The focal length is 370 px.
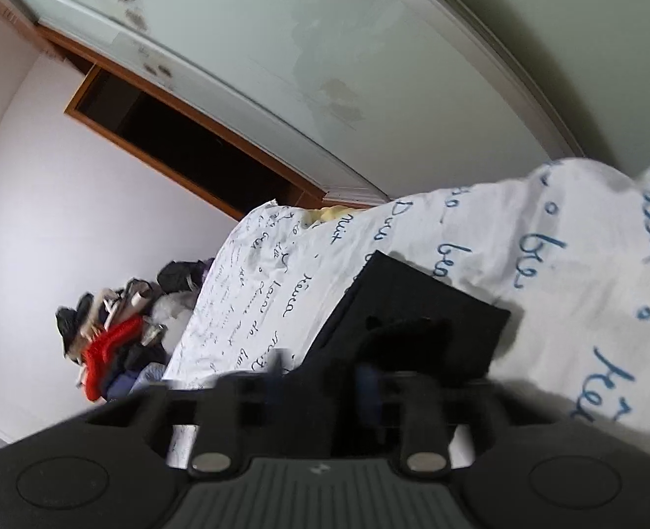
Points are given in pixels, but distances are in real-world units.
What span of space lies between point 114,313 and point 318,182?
1645 millimetres

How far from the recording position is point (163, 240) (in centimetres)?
260.7

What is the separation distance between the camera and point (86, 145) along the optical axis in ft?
7.423

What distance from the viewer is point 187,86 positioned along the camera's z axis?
1178 millimetres

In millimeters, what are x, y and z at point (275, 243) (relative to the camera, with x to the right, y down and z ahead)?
(-49, -20, 357)

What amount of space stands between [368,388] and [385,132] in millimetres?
673

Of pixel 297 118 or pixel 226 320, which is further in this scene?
pixel 297 118

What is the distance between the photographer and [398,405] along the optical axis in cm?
8.0

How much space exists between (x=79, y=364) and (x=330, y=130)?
2453mm

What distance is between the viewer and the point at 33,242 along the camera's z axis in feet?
7.226

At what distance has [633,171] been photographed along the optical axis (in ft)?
1.094

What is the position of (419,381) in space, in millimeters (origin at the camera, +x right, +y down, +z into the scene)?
(24, 30, 89)

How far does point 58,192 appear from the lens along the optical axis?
223.1 cm

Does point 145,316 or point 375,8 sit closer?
point 375,8

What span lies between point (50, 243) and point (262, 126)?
2.236 m

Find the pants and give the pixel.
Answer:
(409, 311)

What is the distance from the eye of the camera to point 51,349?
2.321 m
